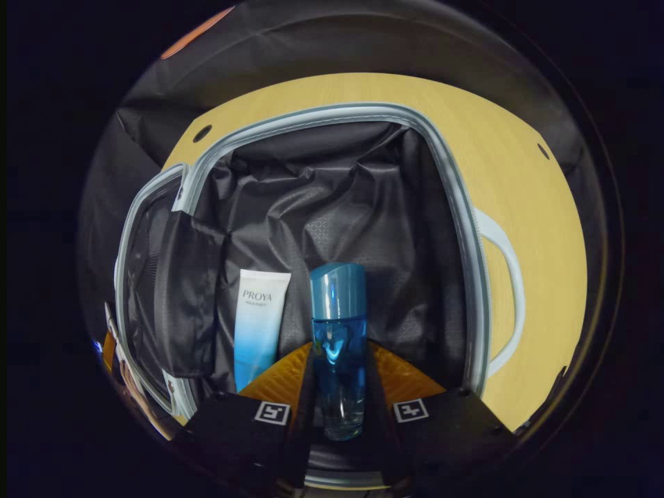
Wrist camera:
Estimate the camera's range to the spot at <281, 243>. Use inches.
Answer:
7.3 inches
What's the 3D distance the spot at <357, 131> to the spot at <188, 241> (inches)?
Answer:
7.0 inches
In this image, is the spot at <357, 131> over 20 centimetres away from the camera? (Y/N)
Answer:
N
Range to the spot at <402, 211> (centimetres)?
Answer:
17.5 centimetres
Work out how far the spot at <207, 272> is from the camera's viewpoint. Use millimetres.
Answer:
170 millimetres
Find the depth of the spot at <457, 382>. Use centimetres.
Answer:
9.3 centimetres
